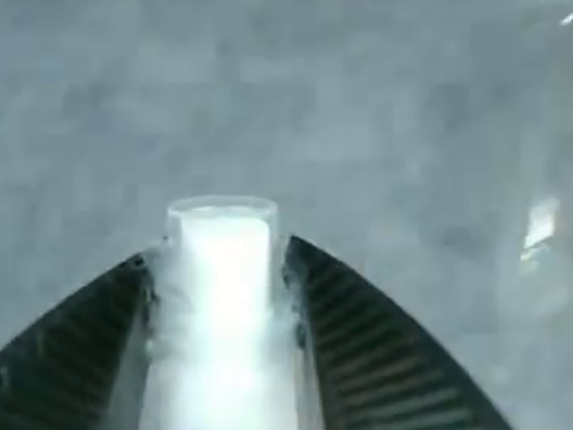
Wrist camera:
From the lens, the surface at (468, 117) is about 8.4 inches away.
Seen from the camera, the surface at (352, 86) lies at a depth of 8.3 inches.
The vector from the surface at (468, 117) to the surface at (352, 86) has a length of 1.4 inches.
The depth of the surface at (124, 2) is 8.1 inches.
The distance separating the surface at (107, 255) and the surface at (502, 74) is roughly 5.2 inches.
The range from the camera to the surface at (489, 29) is 8.1 inches.
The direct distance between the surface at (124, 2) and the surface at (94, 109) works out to 1.3 inches.
